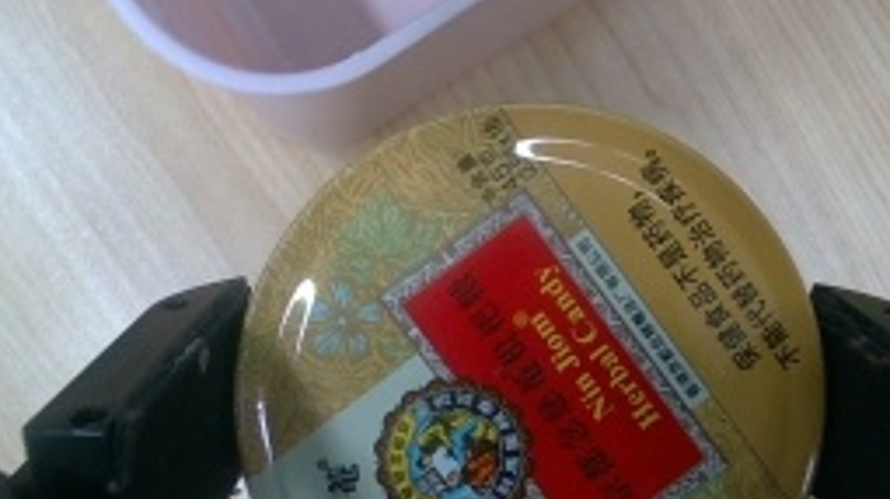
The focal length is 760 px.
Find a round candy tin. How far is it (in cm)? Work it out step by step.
Location: (532, 375)
Edges: (239, 399), (821, 399)
Size in the image = 821 - 239 = 582 px
Physical size ≈ 6.5 cm
Depth = focal length · physical size / size in the image = 760 · 6.5 / 582 = 8.5 cm
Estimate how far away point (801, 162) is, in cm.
24.7
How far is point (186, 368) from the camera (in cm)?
7.9
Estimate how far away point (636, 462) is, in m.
0.08
